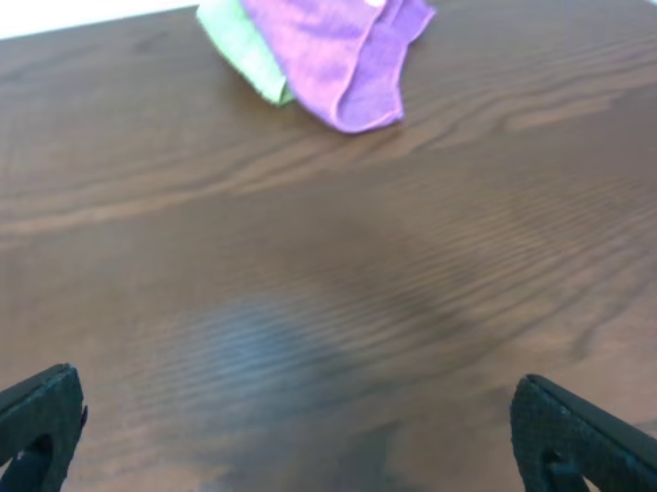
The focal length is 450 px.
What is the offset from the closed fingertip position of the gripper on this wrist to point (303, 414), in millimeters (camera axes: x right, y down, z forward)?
(-5, 48, 122)

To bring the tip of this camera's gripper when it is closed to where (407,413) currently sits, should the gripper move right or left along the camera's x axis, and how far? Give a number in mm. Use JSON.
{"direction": "right", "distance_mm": 45}

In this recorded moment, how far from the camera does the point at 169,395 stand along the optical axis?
0.221m

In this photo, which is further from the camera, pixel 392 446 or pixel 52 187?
pixel 52 187

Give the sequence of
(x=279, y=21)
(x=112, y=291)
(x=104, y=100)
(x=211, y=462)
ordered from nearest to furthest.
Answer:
(x=211, y=462), (x=112, y=291), (x=279, y=21), (x=104, y=100)

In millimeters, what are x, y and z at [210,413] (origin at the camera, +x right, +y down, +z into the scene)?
(-59, 83, 216)

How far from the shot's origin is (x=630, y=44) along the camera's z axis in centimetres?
44.8

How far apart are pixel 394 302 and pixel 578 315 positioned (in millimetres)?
100

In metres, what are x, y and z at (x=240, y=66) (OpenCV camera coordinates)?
(-0.077, -0.156, 0.378)

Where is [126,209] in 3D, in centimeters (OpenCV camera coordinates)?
(-14.4, -2.6, 30.5)

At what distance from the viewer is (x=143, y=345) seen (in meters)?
0.239

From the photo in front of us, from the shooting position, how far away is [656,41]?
17.74 inches

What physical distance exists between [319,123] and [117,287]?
205 millimetres

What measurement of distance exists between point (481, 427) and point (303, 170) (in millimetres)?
205

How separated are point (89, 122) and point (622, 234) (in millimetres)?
414

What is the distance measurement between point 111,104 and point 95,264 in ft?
0.625

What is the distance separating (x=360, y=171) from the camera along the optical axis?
331 millimetres

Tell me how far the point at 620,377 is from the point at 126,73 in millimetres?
464

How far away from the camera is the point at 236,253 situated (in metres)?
0.280

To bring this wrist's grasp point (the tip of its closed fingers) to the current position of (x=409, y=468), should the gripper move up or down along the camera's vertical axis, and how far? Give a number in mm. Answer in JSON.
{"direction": "down", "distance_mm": 66}

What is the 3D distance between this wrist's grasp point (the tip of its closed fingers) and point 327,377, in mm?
139

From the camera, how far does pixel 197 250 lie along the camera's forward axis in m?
0.282

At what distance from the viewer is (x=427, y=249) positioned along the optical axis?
0.931 ft

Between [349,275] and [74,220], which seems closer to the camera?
[349,275]

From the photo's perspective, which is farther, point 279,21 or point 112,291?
point 279,21

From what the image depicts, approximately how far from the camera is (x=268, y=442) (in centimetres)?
20.8

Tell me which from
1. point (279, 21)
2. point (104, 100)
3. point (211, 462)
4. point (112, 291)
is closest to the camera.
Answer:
point (211, 462)
